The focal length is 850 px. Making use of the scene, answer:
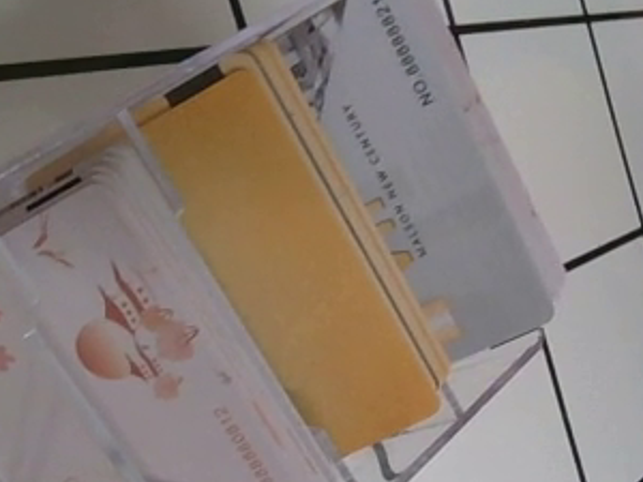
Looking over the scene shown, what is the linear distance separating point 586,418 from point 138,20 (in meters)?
0.225

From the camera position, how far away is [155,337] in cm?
16.3

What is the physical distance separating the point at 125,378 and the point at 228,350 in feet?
0.069

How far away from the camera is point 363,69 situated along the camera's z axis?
18.4 centimetres

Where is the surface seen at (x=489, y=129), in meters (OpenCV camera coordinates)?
(0.038, -0.025, 0.194)

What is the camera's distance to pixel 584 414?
332 mm

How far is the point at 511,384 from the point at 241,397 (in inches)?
6.50

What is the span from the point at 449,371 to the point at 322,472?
0.126 feet

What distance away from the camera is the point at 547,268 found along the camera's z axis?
19.6 cm

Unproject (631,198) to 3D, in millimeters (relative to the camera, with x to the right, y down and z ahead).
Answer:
(143, -20, 388)

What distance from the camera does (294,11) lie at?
0.610 feet

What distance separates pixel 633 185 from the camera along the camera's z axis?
15.40 inches

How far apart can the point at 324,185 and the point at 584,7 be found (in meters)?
0.263

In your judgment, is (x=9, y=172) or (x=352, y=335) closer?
(x=9, y=172)

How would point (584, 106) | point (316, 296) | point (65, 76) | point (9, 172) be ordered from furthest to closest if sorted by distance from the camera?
point (584, 106), point (65, 76), point (316, 296), point (9, 172)

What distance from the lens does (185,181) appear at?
0.173 metres

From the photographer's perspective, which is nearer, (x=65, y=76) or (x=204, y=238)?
(x=204, y=238)

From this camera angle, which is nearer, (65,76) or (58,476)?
(58,476)

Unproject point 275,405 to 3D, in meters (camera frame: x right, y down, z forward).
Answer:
(-0.009, 0.034, 0.170)

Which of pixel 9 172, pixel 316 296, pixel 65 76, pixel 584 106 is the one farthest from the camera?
pixel 584 106

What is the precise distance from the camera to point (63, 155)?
0.161m

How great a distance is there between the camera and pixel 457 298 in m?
0.196
